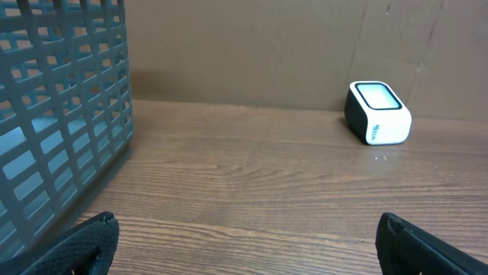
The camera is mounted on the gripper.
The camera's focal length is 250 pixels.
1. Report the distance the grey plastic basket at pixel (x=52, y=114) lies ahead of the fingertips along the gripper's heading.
152 millimeters or so.
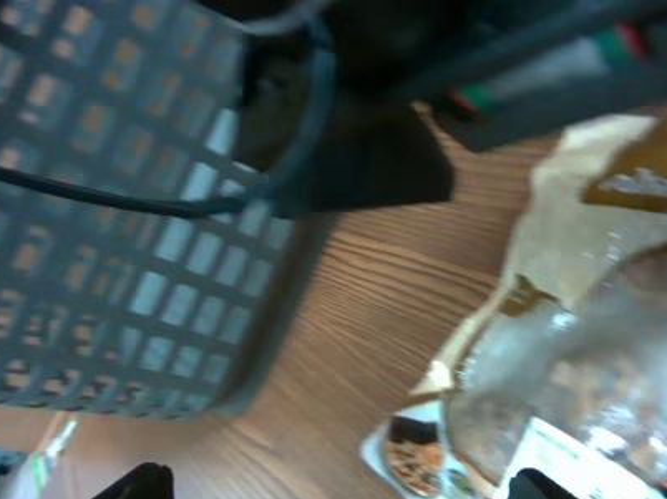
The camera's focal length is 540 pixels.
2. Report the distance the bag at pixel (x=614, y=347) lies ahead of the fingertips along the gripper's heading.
121 millimeters or so.
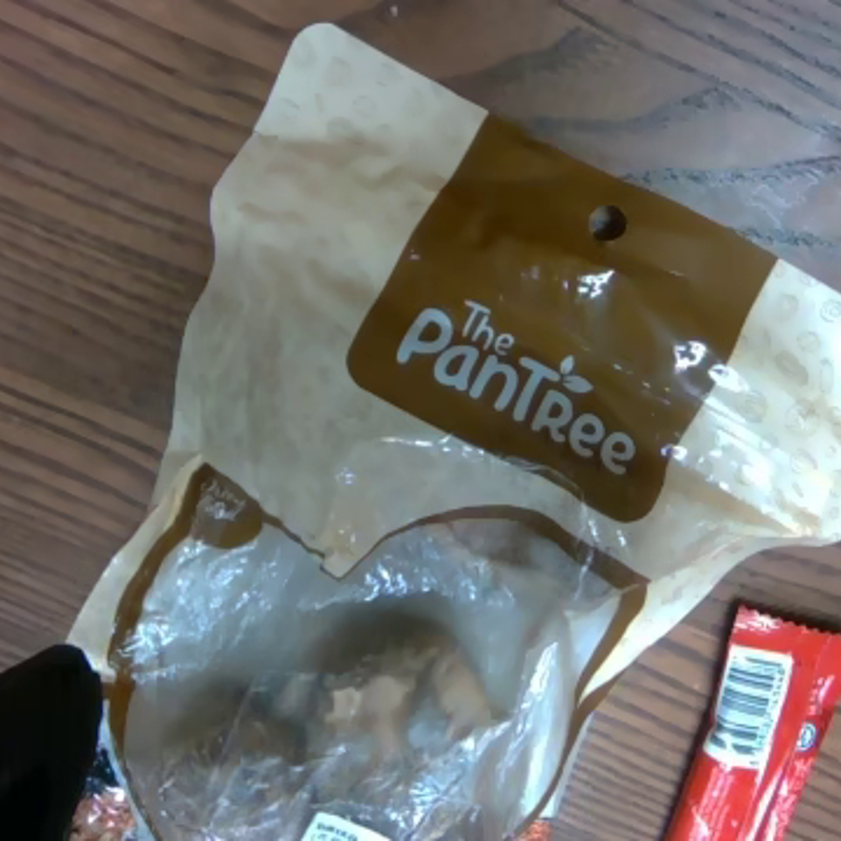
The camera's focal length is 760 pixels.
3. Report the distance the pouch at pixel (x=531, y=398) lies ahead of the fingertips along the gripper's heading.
70 millimeters or so.
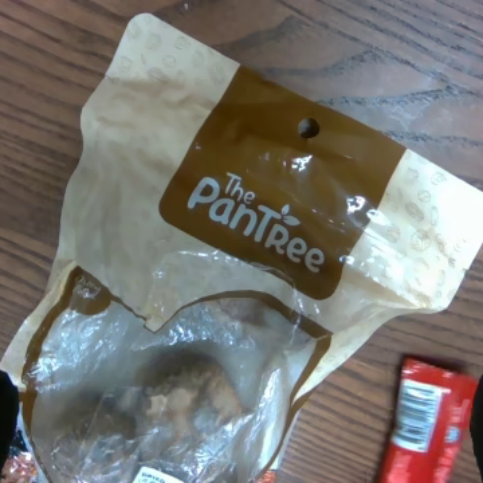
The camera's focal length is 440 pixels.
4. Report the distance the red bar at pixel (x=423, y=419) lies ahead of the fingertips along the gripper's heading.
69 millimeters or so.
